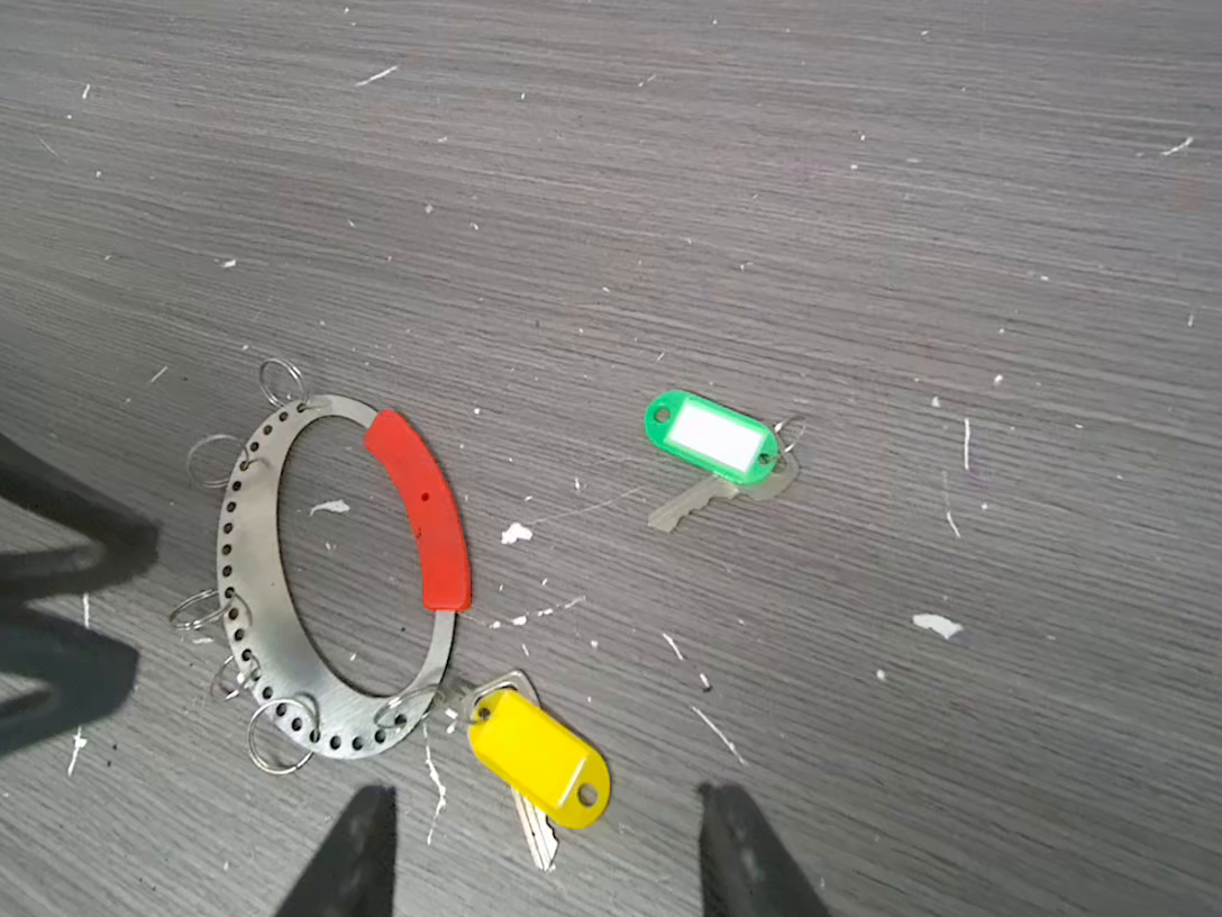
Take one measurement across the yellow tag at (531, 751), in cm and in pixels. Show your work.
Actual size ≈ 5.0 cm
Edges: (473, 704), (604, 810)
Size in pixels = √((604 − 473)² + (810 − 704)²) = 169 px
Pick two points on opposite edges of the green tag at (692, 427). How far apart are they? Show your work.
Actual size ≈ 4.8 cm
Edges: (648, 408), (774, 464)
Size in pixels = √((774 − 648)² + (464 − 408)²) = 138 px
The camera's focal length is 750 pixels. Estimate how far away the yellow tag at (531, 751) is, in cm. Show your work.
Distance = focal length × actual size / size in pixels = 750 × 5.0 / 169 = 22.2 cm
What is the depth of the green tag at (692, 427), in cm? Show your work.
Distance = focal length × actual size / size in pixels = 750 × 4.8 / 138 = 26.1 cm
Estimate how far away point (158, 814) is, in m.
0.257
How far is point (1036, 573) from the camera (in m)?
0.227
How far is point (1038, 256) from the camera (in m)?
0.267
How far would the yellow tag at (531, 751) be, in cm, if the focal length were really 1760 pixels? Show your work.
Distance = focal length × actual size / size in pixels = 1760 × 5.0 / 169 = 52.1 cm
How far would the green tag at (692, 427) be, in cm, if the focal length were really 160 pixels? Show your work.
Distance = focal length × actual size / size in pixels = 160 × 4.8 / 138 = 5.6 cm
